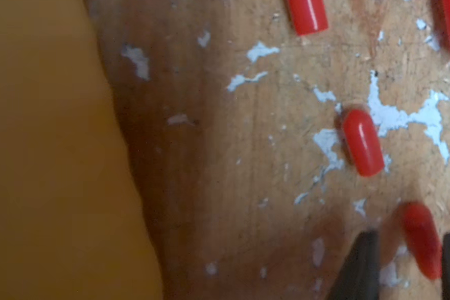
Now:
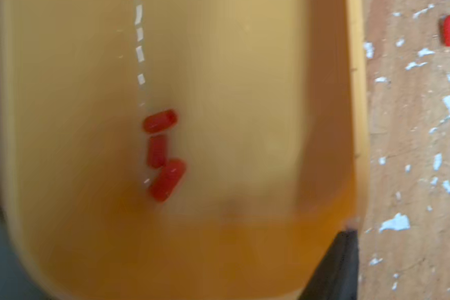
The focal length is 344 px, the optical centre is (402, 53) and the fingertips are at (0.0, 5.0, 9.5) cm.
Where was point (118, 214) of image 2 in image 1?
out of view
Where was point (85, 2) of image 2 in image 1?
out of view
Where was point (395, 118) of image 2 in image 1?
[221, 188]
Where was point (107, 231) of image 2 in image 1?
out of view
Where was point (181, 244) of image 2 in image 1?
out of view
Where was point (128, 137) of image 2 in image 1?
out of view
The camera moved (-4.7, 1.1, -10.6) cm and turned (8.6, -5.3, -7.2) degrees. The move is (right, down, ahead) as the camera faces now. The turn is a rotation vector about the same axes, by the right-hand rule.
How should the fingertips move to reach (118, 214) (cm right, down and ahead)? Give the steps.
Same point in image 1: out of view, so can't triangulate
Estimated depth ≈ 19.5 cm
Right of the camera ≈ -16.2 cm
Down from the camera ≈ 8.6 cm
Offset = (right, down, depth) - fingertips = (-16.2, 8.6, 19.5) - (0.0, 5.0, 9.5) = (-16.2, 3.6, 10.0) cm
Is that point where the fingertips would close? no
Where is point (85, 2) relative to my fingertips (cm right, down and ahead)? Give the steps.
Same point in image 1: out of view, so can't triangulate
Estimated depth ≈ 18.9 cm
Right of the camera ≈ -17.6 cm
Down from the camera ≈ -2.6 cm
Offset = (right, down, depth) - fingertips = (-17.6, -2.6, 18.9) - (0.0, 5.0, 9.5) = (-17.6, -7.6, 9.4) cm
Is that point where the fingertips would close? no
